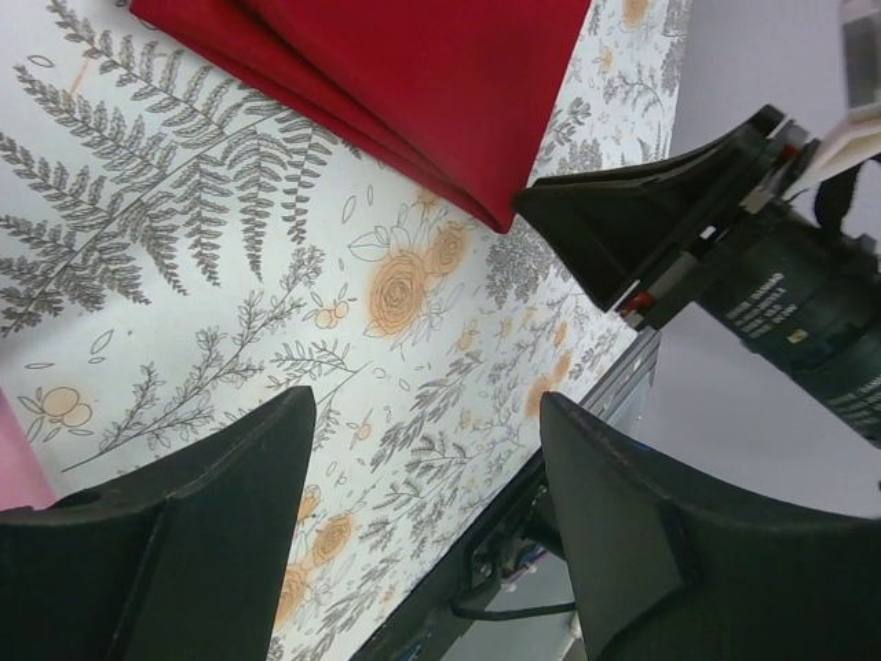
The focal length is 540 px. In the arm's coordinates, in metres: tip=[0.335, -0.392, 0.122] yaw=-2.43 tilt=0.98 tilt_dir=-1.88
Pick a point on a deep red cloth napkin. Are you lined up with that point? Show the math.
Deep red cloth napkin: at (442, 88)
Spot straight below the gripper: (225, 316)
Offset right in the picture: about 0.105 m
Offset up in the picture: about 0.079 m
Picture right, in the arm's axes = (cos(yaw), sin(yaw)) = (cos(-2.43), sin(-2.43)) = (-0.757, -0.653)
Picture up, in the arm's axes = (-sin(yaw), cos(yaw)) = (0.653, -0.757)
Move = offset right * picture right + offset up * picture up = 0.105 * (-0.757, -0.653) + 0.079 * (0.653, -0.757) = (-0.028, -0.128) m
Goal = tip + move = (0.335, -0.392) + (-0.028, -0.128) = (0.307, -0.520) m
Distance to move = sqrt((-0.028)^2 + (-0.128)^2) = 0.131 m
Lined up (within 0.02 m)? 0.131 >= 0.02, so no
